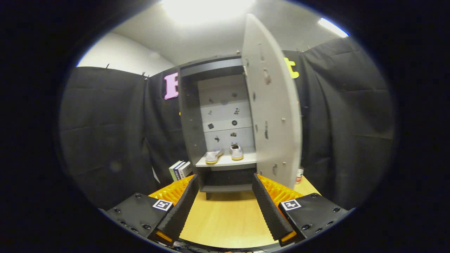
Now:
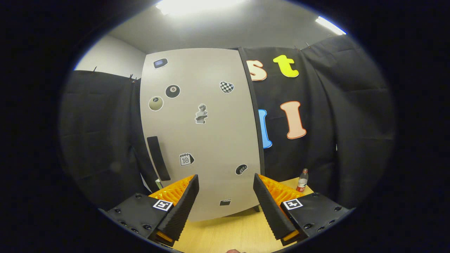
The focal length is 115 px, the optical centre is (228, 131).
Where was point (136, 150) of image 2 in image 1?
[148, 142]
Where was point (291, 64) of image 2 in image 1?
[292, 66]
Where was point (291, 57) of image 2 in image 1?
[292, 59]
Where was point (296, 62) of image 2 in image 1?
[297, 64]
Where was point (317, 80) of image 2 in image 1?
[315, 81]
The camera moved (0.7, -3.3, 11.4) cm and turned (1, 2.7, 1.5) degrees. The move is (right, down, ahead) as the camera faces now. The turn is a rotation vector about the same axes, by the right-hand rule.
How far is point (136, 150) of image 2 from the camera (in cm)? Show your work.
Match in image 1: (148, 142)
Lens distortion: too large to triangulate
Estimated depth ≈ 75.7 cm
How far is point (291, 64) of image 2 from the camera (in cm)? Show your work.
Match in image 1: (292, 66)
Lens distortion: too large to triangulate
Estimated depth ≈ 69.8 cm
